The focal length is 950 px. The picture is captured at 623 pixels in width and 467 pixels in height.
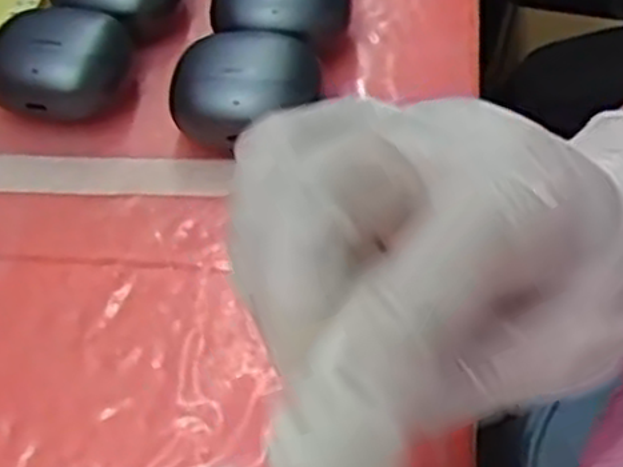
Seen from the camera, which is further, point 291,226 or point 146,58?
point 146,58

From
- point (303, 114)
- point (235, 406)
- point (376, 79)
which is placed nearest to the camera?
point (303, 114)

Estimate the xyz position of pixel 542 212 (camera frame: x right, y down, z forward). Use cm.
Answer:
(4.5, -0.4, 18.5)

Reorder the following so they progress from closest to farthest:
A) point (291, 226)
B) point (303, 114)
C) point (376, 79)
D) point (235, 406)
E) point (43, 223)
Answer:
point (291, 226) → point (303, 114) → point (235, 406) → point (43, 223) → point (376, 79)

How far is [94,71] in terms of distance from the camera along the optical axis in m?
0.37

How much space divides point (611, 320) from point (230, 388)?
5.15 inches

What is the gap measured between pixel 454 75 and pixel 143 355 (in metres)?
0.18

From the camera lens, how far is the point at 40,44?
1.188ft

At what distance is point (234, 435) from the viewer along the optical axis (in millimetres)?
287

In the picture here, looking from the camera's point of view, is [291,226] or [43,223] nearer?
[291,226]

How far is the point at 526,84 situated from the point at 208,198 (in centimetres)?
33.2

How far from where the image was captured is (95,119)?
369 millimetres

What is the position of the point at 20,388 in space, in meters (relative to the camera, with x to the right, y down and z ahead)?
(-0.093, 0.050, 0.302)

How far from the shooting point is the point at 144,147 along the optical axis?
0.37 metres

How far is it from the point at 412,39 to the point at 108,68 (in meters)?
0.13

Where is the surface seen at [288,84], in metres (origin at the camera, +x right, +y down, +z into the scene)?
(-0.008, -0.055, 0.353)

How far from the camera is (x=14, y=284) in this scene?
0.33m

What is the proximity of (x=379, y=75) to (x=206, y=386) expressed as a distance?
0.16m

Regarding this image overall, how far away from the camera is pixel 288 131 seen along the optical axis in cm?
19.6

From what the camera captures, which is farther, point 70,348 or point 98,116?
point 98,116

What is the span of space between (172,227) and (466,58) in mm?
145

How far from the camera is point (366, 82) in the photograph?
1.279ft

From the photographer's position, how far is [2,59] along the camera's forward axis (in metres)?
0.37
